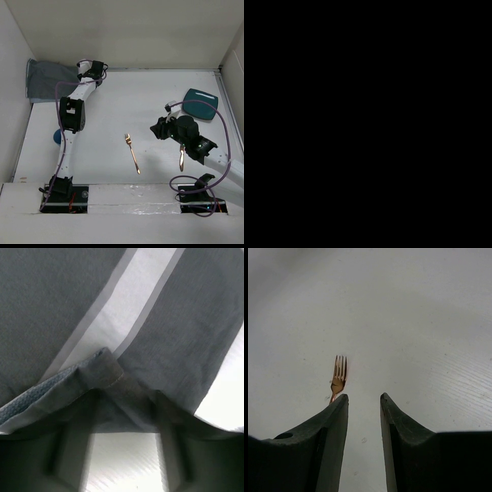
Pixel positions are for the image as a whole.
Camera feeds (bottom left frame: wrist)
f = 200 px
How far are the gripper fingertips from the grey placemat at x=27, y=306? 9.7 centimeters
